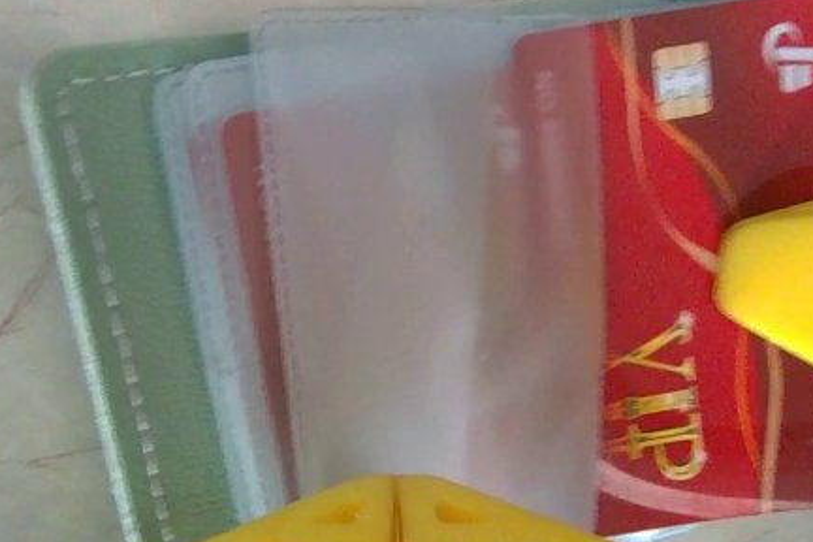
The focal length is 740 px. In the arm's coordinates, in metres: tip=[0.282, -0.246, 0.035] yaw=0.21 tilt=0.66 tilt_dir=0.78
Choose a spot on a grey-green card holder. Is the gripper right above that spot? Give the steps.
Grey-green card holder: pixel (81, 271)
Where the gripper would land: (356, 483)
Gap right in the image ≈ -0.032 m
Gap up in the image ≈ 0.031 m
Image right, in the arm's axes = (cos(yaw), sin(yaw)) = (cos(0.21), sin(0.21)) = (0.978, 0.208)
Image up, in the arm's axes = (-sin(yaw), cos(yaw)) = (-0.208, 0.978)
Move = gap right × image right + gap up × image up = -0.032 × (0.978, 0.208) + 0.031 × (-0.208, 0.978) = (-0.038, 0.024) m
New position = tip + move = (0.282, -0.246) + (-0.038, 0.024) = (0.244, -0.222) m
Length of the move = √((-0.038)² + 0.024²) = 0.045 m
Lined up (within 0.02 m)? 0.045 ≥ 0.02, so no
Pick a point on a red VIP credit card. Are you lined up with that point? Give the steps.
Red VIP credit card: pixel (704, 232)
Where the gripper would land: (356, 483)
Gap right in the image ≈ 0.058 m
Gap up in the image ≈ 0.032 m
Image right, in the arm's axes = (cos(yaw), sin(yaw)) = (cos(0.21), sin(0.21)) = (0.978, 0.208)
Image up, in the arm's axes = (-sin(yaw), cos(yaw)) = (-0.208, 0.978)
Move = gap right × image right + gap up × image up = 0.058 × (0.978, 0.208) + 0.032 × (-0.208, 0.978) = (0.050, 0.043) m
New position = tip + move = (0.282, -0.246) + (0.050, 0.043) = (0.332, -0.203) m
Length of the move = √(0.050² + 0.043²) = 0.066 m
Lined up (within 0.02 m)? 0.066 ≥ 0.02, so no
